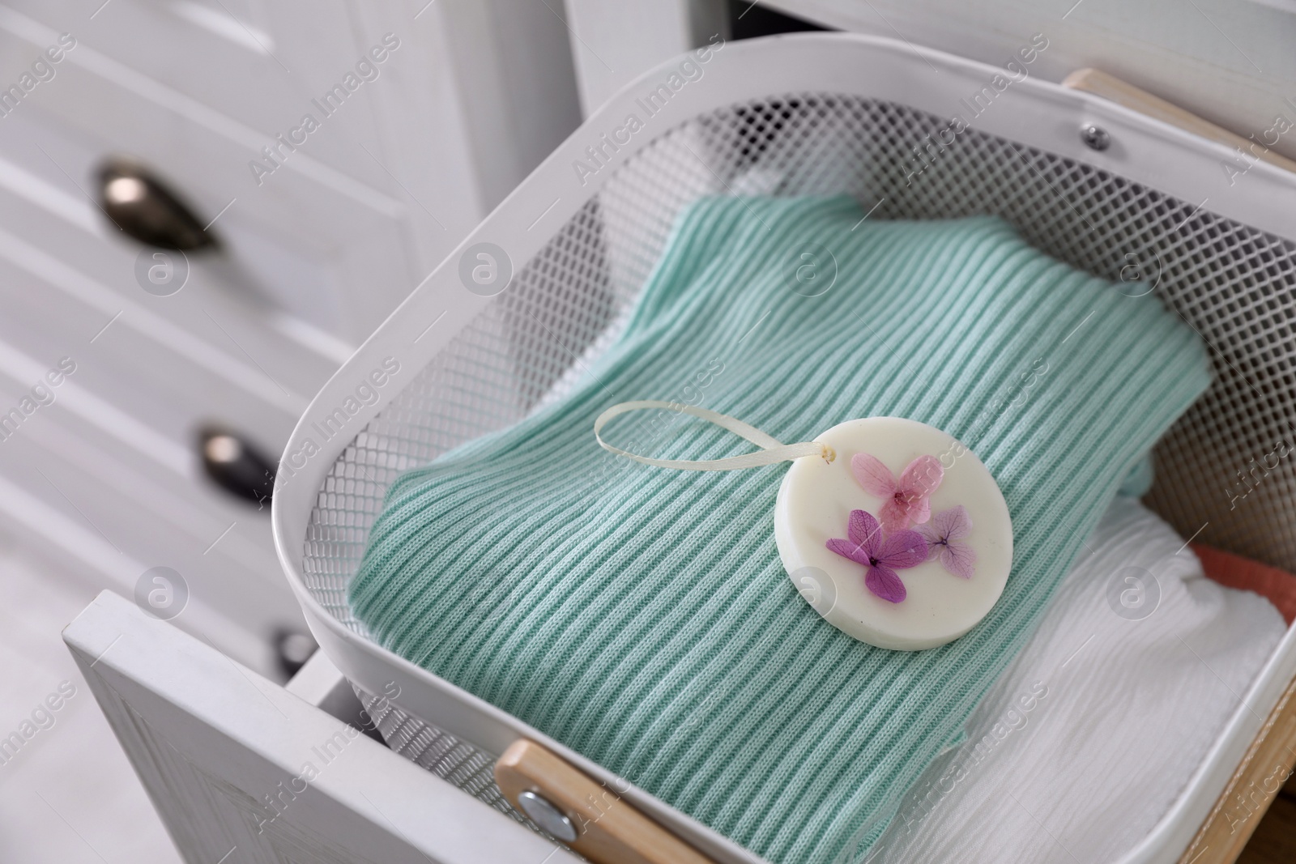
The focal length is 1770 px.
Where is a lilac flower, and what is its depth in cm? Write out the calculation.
Location: (880, 553)
Edges: (846, 526), (907, 592)
Size in the image = sqrt((907 - 846)^2 + (592 - 526)^2) = 90 px
Actual size ≈ 2.5 cm
Depth = focal length * actual size / size in the image = 1770 * 2.5 / 90 = 49.2 cm
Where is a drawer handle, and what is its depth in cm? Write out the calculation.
Location: (148, 207)
Edges: (99, 170), (206, 248)
Size in the image = sqrt((206 - 99)^2 + (248 - 170)^2) = 132 px
Actual size ≈ 6.9 cm
Depth = focal length * actual size / size in the image = 1770 * 6.9 / 132 = 92.5 cm
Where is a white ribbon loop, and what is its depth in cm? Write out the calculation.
Location: (721, 420)
Edges: (594, 423), (835, 456)
Size in the image = sqrt((835 - 594)^2 + (456 - 423)^2) = 243 px
Actual size ≈ 6.9 cm
Depth = focal length * actual size / size in the image = 1770 * 6.9 / 243 = 50.3 cm
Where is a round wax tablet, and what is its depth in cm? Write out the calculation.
Location: (896, 534)
Edges: (800, 459), (991, 606)
Size in the image = sqrt((991 - 800)^2 + (606 - 459)^2) = 241 px
Actual size ≈ 6.7 cm
Depth = focal length * actual size / size in the image = 1770 * 6.7 / 241 = 49.2 cm
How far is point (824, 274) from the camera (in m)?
0.577
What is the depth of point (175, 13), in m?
0.773
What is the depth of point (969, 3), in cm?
58.2
